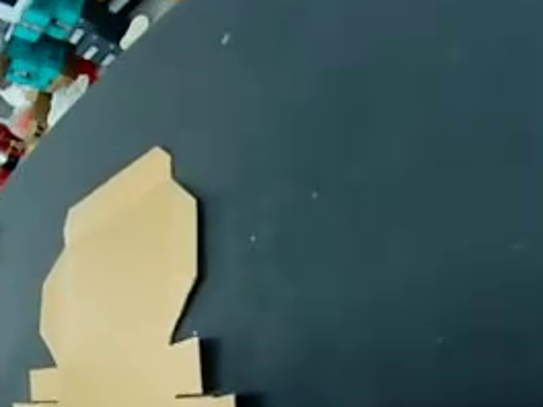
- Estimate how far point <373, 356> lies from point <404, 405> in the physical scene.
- Roughly 3.0 cm.
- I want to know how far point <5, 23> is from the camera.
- I'd estimate 251.6 cm.
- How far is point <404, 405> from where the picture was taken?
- Roughly 18.2 cm from the viewpoint.
